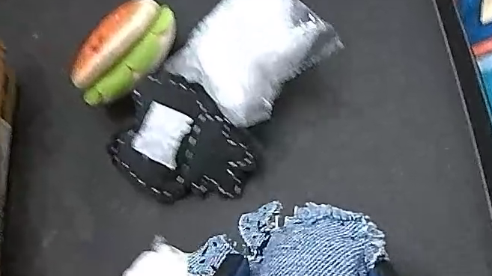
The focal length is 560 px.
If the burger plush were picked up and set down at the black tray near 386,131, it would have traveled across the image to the right.
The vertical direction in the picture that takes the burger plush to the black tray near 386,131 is down.
